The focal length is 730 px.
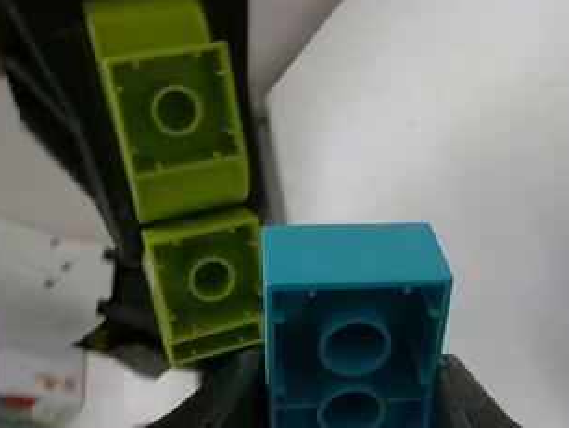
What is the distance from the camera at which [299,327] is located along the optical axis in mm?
132

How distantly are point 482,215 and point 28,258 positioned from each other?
0.324 m

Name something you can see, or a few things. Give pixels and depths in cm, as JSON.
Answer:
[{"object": "yellow-green lego", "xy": [180, 169], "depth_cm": 20.3}]

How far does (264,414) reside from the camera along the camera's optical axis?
13.4 cm

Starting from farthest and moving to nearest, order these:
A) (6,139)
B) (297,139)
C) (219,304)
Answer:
(6,139)
(297,139)
(219,304)

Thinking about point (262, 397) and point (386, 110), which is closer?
point (262, 397)

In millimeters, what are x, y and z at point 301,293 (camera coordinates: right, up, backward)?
(3, -14, -129)

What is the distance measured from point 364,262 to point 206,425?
42mm

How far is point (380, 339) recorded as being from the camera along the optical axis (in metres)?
0.132

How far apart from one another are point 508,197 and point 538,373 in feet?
0.393

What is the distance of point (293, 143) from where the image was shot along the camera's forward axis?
723 mm

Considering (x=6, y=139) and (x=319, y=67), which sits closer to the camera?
(x=319, y=67)

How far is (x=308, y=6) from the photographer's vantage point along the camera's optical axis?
0.755 meters

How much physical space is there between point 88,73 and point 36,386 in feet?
2.641

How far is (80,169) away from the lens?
0.241 meters

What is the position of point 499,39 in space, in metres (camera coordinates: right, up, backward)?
(0.154, 0.124, -0.515)

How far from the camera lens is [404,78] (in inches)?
23.54

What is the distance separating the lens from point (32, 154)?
853 millimetres
